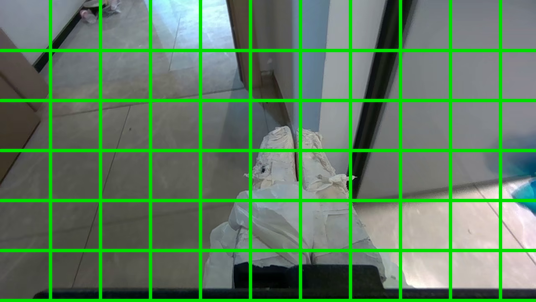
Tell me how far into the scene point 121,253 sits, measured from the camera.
79.7 cm

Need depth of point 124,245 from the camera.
81.5 cm

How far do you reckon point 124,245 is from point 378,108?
80.0 cm

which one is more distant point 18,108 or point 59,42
point 59,42

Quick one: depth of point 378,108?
55.9 cm

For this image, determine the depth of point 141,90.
134.5 cm

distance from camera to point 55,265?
78.8 cm

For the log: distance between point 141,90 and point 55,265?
84.7 cm

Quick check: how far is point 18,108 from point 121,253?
86.1 cm

